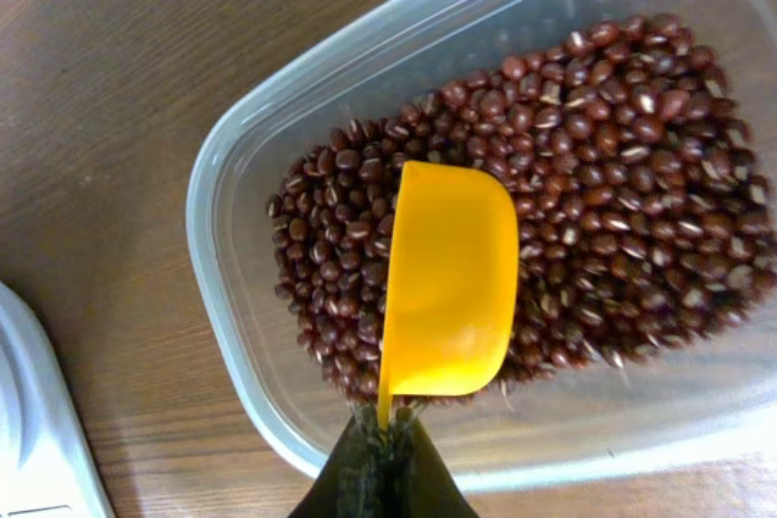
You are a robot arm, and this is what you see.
<question>Which of the scoop @ x=432, y=361 and the white scale @ x=32, y=481 has the smaller distance to the fingertips?</question>
<answer>the scoop</answer>
